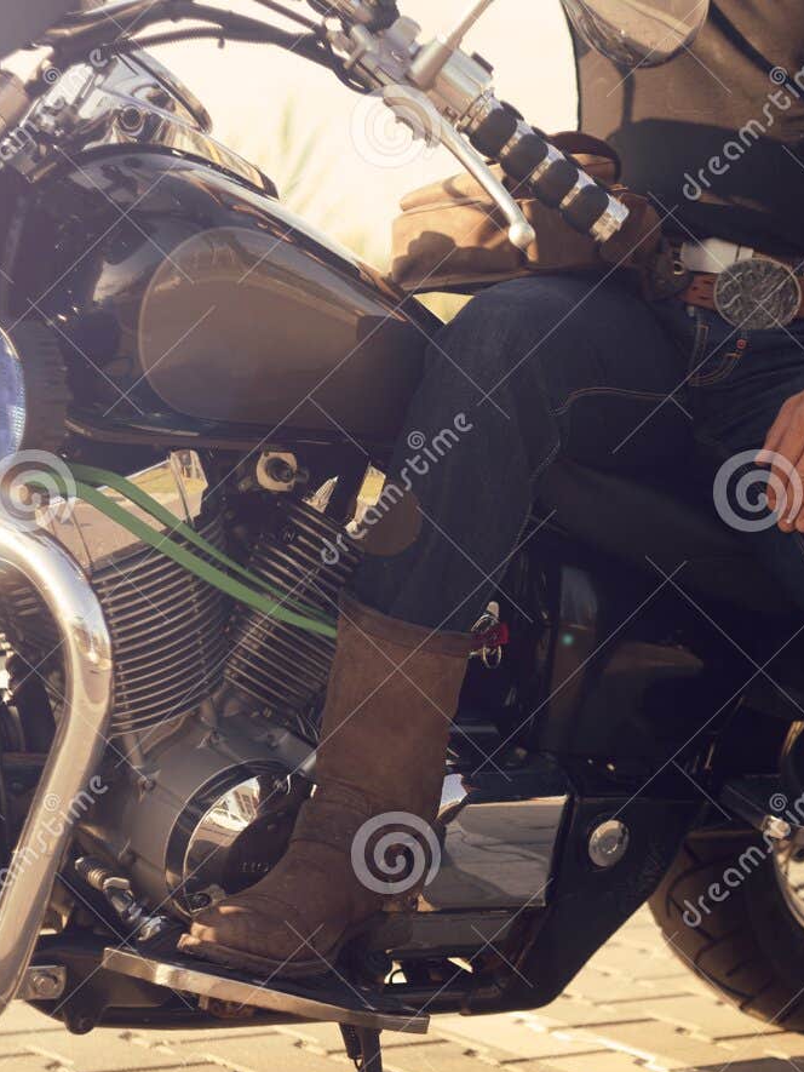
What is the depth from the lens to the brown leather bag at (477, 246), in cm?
294.1
